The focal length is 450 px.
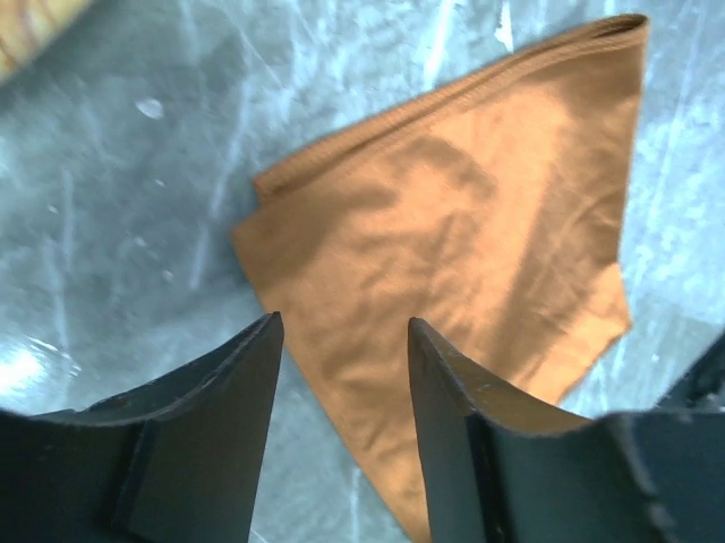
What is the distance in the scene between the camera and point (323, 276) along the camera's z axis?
0.204m

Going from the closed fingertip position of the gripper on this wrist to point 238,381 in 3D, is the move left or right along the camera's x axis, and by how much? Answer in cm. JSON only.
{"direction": "left", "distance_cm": 2.1}

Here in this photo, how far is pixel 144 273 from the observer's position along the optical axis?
6.38 inches

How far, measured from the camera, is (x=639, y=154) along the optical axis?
1.080 ft

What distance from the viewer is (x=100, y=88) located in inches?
5.50

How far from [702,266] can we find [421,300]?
39.0 centimetres

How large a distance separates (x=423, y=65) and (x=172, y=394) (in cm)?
18.2

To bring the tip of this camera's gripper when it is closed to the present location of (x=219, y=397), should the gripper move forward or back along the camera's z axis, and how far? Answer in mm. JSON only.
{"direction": "back", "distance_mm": 64}

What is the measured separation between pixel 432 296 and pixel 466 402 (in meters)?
0.168

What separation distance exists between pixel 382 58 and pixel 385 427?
0.623 ft

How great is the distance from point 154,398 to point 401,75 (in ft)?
0.570

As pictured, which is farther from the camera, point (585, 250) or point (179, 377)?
point (585, 250)

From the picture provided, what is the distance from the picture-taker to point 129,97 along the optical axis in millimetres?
145

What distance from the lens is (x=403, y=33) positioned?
0.194 meters

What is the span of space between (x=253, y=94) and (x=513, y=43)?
14.7cm

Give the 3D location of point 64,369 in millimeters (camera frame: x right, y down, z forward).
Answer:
(-105, 34, 156)

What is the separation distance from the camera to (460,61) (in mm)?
215

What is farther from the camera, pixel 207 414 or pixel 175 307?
pixel 175 307

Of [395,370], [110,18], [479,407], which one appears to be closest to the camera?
[479,407]

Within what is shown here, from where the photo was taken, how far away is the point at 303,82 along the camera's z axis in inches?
6.89

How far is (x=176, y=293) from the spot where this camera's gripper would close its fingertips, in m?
0.069

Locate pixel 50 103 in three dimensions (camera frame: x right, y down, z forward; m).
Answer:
(-0.095, -0.052, 0.134)

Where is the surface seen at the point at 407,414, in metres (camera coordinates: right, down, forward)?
(0.027, 0.082, 0.259)

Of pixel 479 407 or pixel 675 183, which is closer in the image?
pixel 479 407

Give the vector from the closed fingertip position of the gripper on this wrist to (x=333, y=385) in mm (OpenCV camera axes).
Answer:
(-8, 38, 73)

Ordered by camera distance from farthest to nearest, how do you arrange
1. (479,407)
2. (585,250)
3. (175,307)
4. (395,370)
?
1. (585,250)
2. (395,370)
3. (175,307)
4. (479,407)

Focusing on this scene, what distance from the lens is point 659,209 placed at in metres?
0.370
